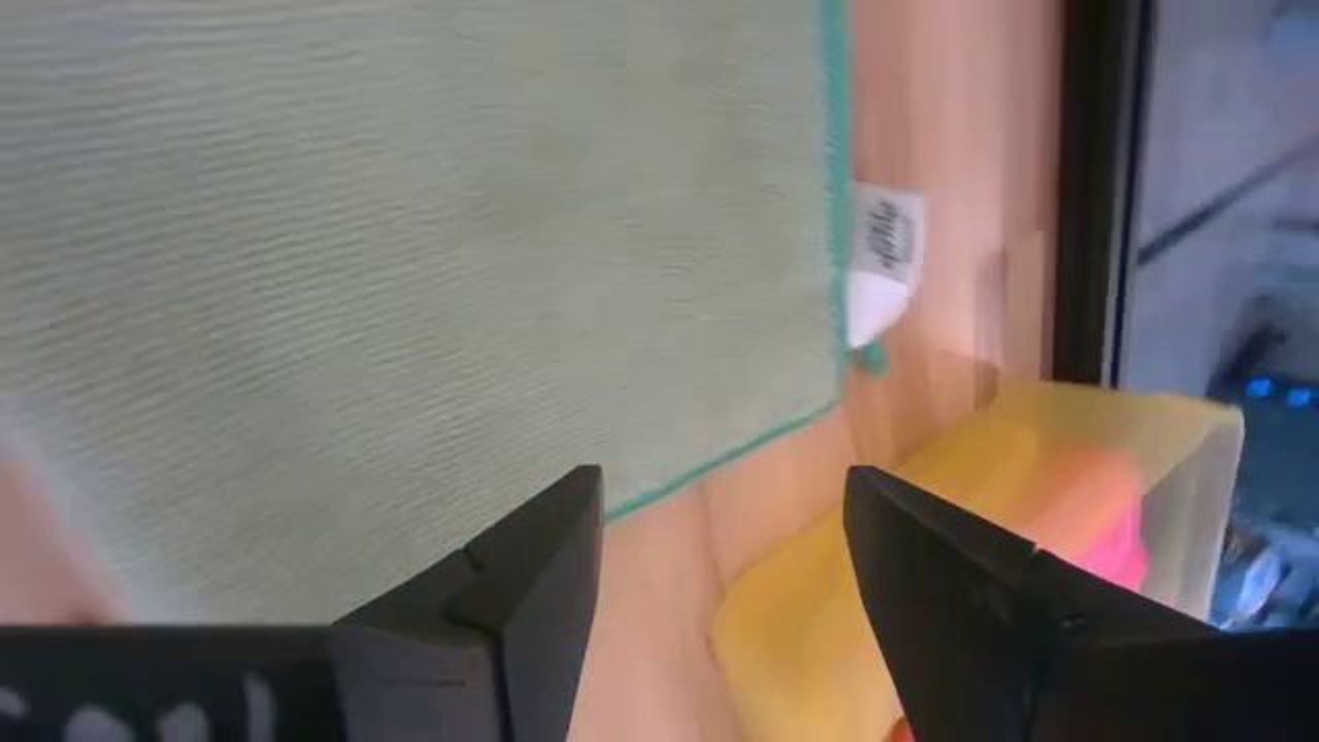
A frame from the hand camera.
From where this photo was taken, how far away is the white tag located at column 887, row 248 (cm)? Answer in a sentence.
The distance from the camera to the white tag located at column 887, row 248 is 20.3 centimetres.

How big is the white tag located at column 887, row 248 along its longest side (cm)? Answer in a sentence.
The longest measurement of the white tag located at column 887, row 248 is around 4.3 centimetres.

